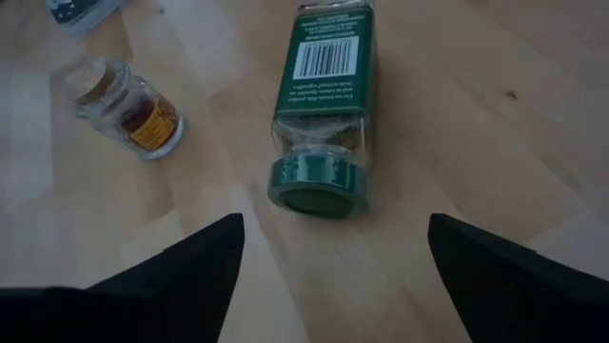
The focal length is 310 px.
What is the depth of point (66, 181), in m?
0.221
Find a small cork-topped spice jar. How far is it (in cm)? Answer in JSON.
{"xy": [127, 110], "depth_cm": 17.2}
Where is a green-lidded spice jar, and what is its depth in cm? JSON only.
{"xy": [324, 110], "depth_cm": 12.5}
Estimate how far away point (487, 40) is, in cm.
17.2
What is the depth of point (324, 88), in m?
0.129
